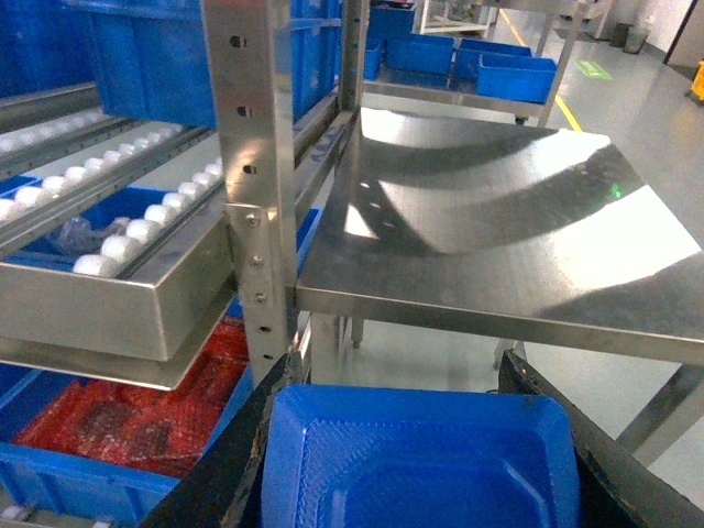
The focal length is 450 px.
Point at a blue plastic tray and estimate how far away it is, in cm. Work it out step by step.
Position in the image: (360, 457)
Edge pixels: (266, 456), (574, 456)
Size in the image = 574 - 266 = 308 px
Real size: about 4.4 cm
Depth = focal length * real size / size in the image = 450 * 4.4 / 308 = 6.4 cm
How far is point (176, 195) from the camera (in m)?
0.487
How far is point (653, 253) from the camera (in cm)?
61.1
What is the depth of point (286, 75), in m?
0.345
